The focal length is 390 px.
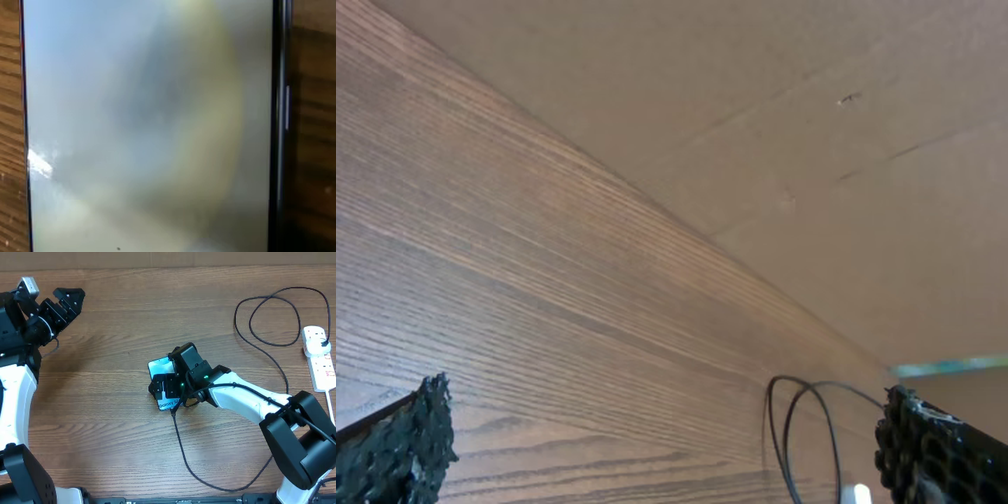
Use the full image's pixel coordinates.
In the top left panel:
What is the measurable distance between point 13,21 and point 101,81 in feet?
0.15

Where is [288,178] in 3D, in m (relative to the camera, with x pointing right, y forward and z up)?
(0.029, 0.105, -0.013)

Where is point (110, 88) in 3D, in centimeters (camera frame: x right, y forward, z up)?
(-1.6, 10.4, 1.0)

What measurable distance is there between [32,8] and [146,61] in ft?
0.12

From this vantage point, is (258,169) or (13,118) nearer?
(258,169)

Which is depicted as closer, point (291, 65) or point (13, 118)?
point (291, 65)

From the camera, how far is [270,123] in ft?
0.32

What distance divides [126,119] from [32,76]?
1.26 inches

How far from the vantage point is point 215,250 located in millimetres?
103

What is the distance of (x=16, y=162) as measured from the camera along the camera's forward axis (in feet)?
0.42

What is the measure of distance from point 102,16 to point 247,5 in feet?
0.12

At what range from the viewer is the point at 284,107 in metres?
0.10

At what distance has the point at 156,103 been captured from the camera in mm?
102

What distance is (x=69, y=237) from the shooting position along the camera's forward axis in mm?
114

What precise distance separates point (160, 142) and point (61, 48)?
0.04m

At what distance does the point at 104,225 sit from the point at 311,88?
65 mm

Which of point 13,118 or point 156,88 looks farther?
point 13,118

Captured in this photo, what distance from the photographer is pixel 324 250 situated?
0.348ft

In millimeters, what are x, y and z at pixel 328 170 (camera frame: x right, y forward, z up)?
(38, 103, -11)

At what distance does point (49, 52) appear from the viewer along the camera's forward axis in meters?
0.11

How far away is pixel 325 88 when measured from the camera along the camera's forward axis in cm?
10.0
